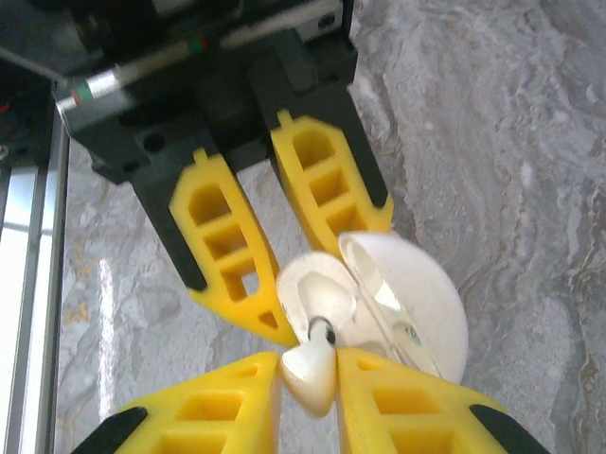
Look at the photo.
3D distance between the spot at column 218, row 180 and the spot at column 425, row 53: 18 inches
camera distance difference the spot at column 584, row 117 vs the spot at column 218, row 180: 13 inches
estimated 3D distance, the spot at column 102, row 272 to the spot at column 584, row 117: 22 inches
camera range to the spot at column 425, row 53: 18 inches
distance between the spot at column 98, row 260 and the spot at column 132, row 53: 10 inches
